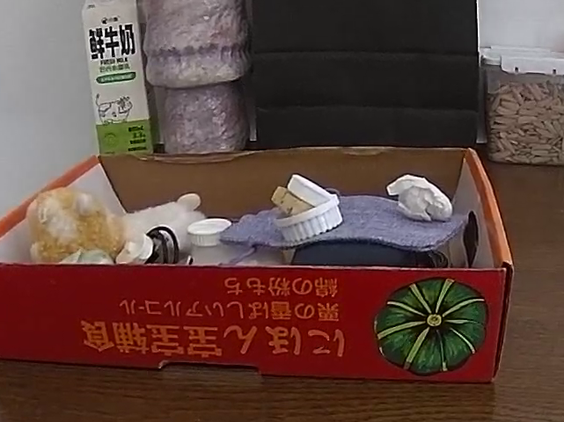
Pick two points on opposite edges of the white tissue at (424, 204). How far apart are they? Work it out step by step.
Physical span ≈ 3.8 cm
Endpoints: (397, 177), (440, 220)
Span in the image = √((440 − 397)² + (220 − 177)²) = 61 px
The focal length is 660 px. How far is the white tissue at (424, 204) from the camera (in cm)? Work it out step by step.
Distance = focal length × physical span ÷ span in the image = 660 × 3.8 ÷ 61 = 41.1 cm
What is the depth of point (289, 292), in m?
0.340
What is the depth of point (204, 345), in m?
0.366
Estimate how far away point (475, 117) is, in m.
0.695
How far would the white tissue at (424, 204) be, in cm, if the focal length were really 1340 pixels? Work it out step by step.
Distance = focal length × physical span ÷ span in the image = 1340 × 3.8 ÷ 61 = 83.5 cm
